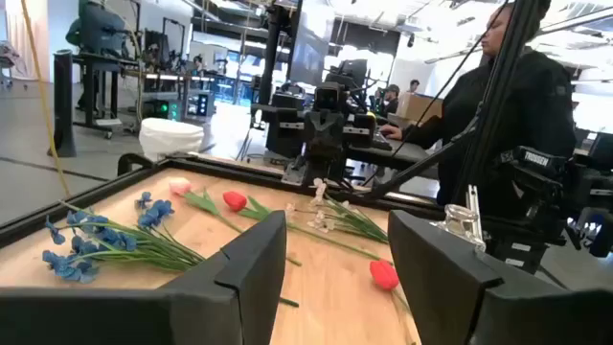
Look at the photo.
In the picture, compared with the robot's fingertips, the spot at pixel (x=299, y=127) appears higher.
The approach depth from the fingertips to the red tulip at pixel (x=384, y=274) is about 26.7 centimeters.
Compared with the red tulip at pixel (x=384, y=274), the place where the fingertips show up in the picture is higher.
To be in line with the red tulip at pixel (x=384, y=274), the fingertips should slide 9.5 centimeters to the right.
